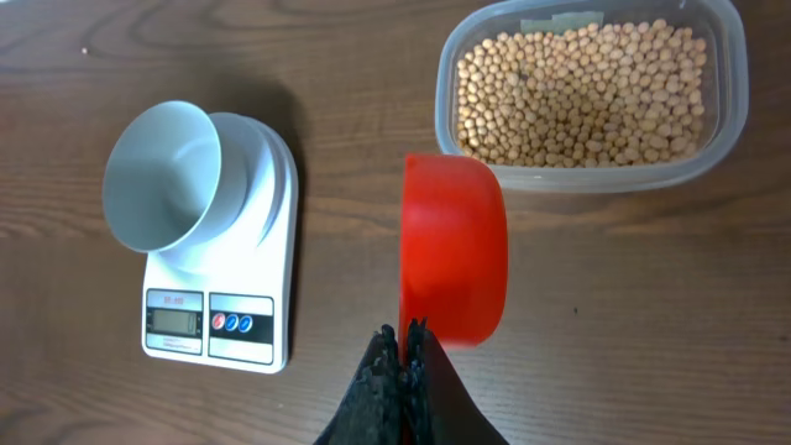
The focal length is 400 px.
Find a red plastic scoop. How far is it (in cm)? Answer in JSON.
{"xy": [454, 234], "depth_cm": 10.7}
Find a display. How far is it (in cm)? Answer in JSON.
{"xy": [174, 322], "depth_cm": 35.8}
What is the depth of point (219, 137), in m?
0.291
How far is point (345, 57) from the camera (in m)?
0.368
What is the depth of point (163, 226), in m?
0.340
